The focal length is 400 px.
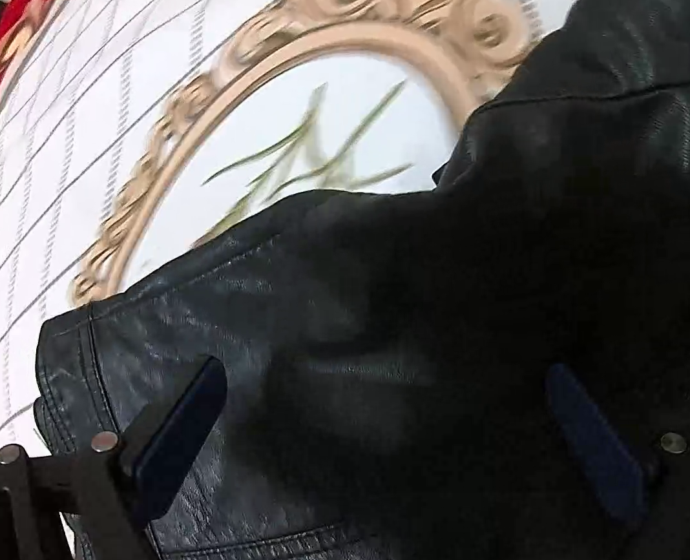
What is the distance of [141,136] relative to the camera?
19.4cm

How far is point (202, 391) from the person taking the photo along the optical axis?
0.097 meters

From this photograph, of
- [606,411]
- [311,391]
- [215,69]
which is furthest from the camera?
[215,69]

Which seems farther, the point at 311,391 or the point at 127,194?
the point at 127,194

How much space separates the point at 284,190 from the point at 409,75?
0.249 ft

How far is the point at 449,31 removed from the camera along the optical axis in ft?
0.501

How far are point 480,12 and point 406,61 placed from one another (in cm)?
4.8

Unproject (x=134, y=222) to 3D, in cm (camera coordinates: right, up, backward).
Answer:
(-11.4, 2.8, -18.9)

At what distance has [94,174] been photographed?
0.666 feet

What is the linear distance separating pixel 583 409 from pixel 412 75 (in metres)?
0.148

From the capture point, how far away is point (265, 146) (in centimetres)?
17.1

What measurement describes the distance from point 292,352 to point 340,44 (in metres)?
0.143

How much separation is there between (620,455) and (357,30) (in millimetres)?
197

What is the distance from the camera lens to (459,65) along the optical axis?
0.492 feet

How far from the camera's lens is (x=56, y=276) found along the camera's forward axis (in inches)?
8.02

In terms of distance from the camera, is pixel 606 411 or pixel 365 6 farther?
pixel 365 6

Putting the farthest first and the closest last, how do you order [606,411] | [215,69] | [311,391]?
[215,69]
[311,391]
[606,411]

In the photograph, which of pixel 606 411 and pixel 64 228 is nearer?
pixel 606 411

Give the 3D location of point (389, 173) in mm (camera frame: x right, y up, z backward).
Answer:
(18, 43, -156)

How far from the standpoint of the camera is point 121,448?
6.8 centimetres

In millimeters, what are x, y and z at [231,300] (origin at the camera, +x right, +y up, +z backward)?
(-42, -8, -143)

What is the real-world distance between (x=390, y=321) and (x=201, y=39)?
0.195m

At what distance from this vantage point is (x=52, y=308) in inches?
7.97
